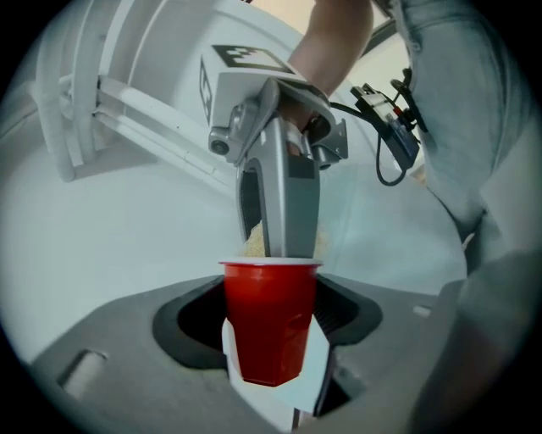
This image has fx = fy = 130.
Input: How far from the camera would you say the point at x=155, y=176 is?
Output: Approximately 71.9 centimetres.
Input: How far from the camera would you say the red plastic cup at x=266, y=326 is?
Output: Approximately 5.6 centimetres.
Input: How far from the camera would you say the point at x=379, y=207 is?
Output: Approximately 34.4 centimetres.
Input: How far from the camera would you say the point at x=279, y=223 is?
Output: Approximately 6.3 centimetres.
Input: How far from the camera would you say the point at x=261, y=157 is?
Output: Approximately 7.6 centimetres.
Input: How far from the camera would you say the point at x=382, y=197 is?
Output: Approximately 34.7 centimetres.
